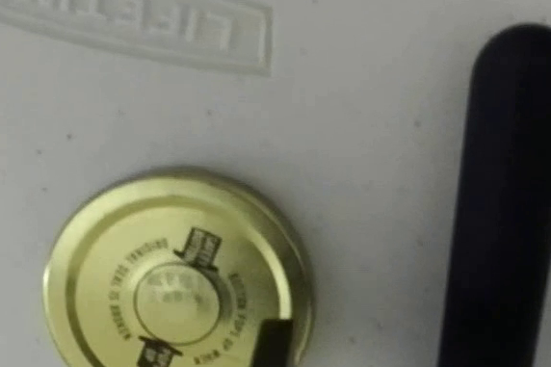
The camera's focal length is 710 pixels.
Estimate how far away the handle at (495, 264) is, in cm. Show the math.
True size ≈ 2.3 cm
Opposite edges: (448, 257), (549, 273)
Size in pixels = √((549 - 448)² + (273 - 257)²) = 102 px
Distance = focal length · true size / size in pixels = 710 · 2.3 / 102 = 16.0 cm
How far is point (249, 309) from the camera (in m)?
0.174
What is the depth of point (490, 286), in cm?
16.0
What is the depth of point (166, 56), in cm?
16.7
